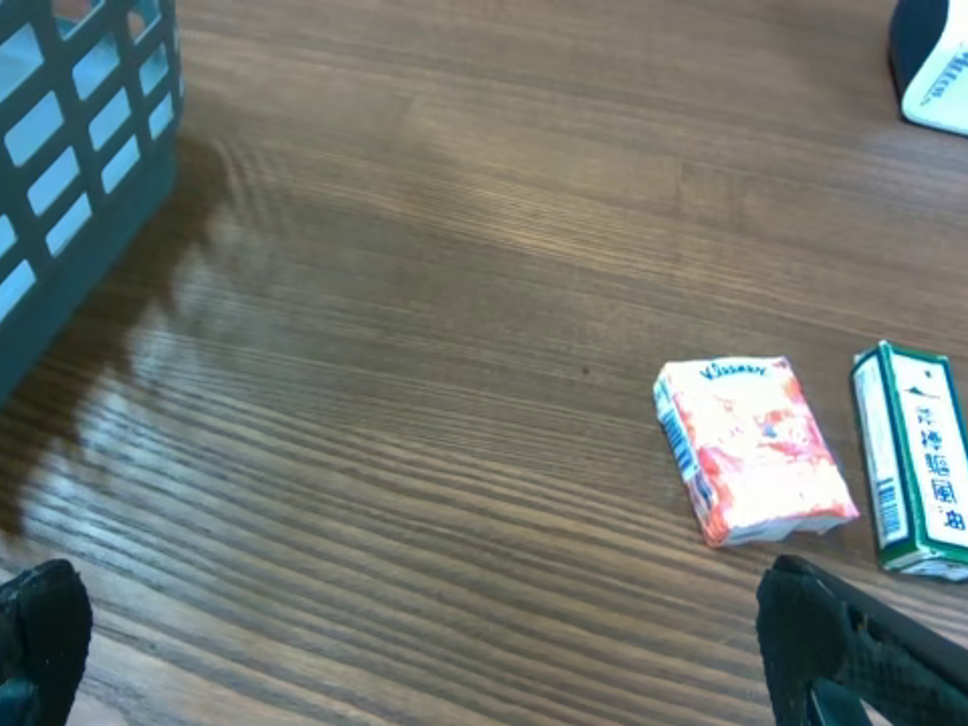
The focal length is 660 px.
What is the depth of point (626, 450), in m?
0.273
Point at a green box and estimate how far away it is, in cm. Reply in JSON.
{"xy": [922, 485], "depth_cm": 24.7}
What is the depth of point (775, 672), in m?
0.089
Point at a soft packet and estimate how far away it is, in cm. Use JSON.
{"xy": [751, 448], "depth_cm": 24.6}
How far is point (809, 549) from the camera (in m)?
0.257
